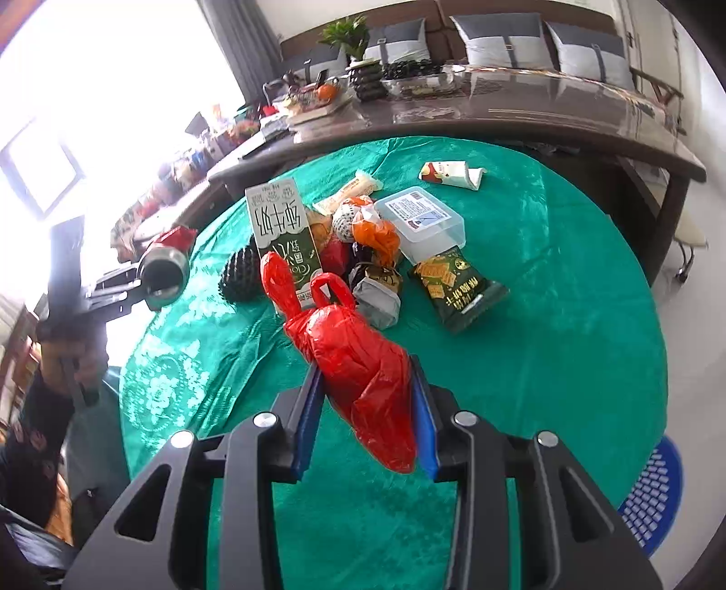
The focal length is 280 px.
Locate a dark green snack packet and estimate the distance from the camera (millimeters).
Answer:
(455, 286), 206 millimeters

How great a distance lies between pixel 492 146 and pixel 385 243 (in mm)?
324

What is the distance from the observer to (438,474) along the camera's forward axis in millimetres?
63

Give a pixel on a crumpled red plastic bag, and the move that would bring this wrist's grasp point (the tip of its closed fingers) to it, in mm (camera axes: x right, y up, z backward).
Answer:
(358,359), offset (-2, 15, 29)

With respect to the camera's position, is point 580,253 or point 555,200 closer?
point 580,253

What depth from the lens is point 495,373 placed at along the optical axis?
17.1 centimetres

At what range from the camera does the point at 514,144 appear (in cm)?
38.3

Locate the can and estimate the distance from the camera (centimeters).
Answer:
[166, 267], 21.4 centimeters

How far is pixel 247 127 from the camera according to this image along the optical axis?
1.19 m

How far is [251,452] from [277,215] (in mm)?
203

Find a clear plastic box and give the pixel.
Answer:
(424, 220)

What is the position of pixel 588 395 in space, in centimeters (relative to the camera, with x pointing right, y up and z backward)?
(15.5, -6.4, -13.6)

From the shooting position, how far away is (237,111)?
54.85 inches

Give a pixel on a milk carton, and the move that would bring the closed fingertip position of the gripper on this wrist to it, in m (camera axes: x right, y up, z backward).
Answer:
(283, 231), offset (-0.067, 0.095, -0.094)

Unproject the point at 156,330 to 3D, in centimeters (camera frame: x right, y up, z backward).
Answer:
(-30.2, -4.3, -32.8)

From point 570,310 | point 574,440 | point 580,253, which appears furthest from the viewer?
point 580,253

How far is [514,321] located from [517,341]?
1.7 cm

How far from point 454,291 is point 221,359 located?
22.4 centimetres

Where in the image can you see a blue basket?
(654, 494)

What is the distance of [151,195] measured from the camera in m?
1.00

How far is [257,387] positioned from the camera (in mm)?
218

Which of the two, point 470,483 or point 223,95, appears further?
point 223,95

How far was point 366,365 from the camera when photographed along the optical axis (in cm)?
10.0
